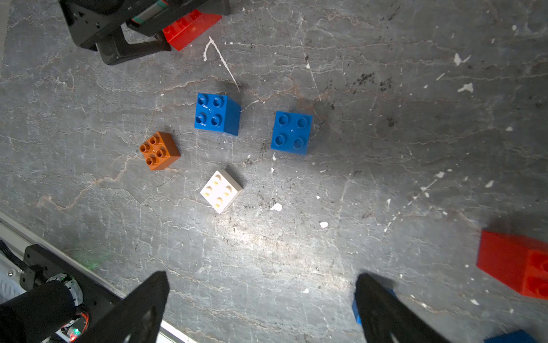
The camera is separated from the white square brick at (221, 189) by 20.4 cm.
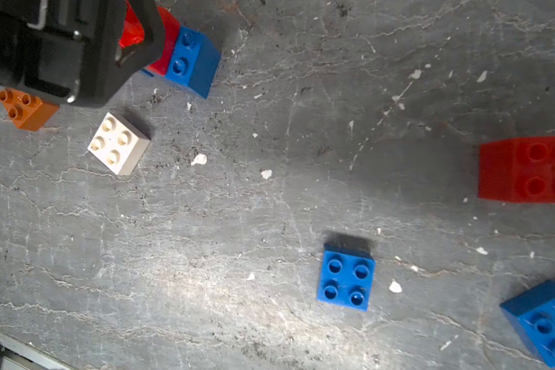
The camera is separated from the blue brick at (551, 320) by 18.6 cm.
